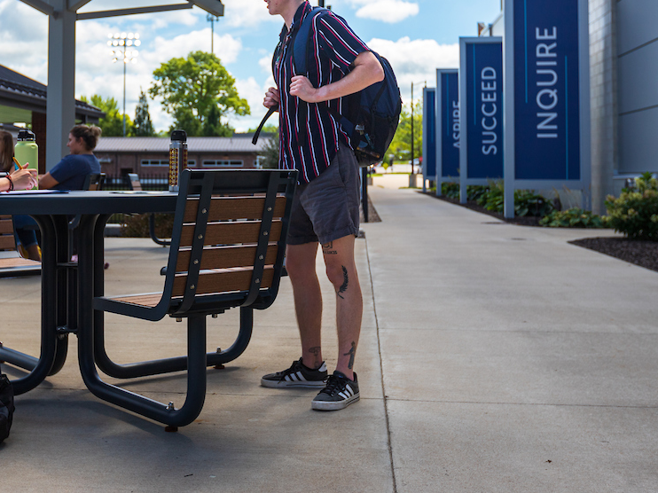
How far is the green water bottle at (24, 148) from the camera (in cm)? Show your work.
Endpoints: (20, 128), (37, 173)
Physical span ≈ 24.0 cm
Span in the image = √((37 - 20)² + (173 - 128)²) = 48 px
Focal length ≈ 790 px
Depth = focal length · physical span / span in the image = 790 · 24.0 / 48 = 395.0 cm
